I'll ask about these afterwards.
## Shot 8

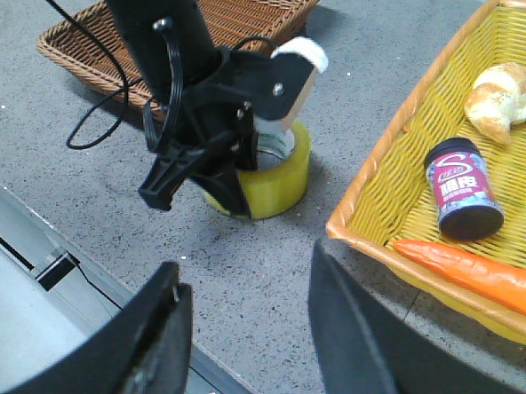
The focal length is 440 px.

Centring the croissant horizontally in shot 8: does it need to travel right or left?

Left

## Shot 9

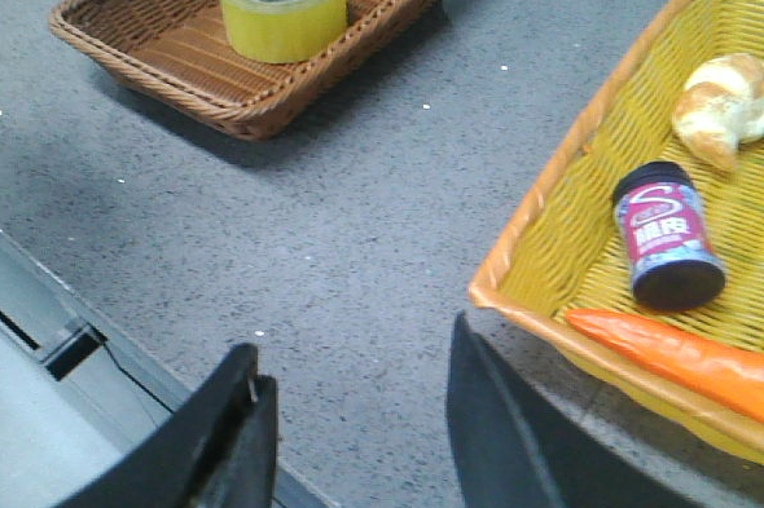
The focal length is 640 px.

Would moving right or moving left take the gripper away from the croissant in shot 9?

Left

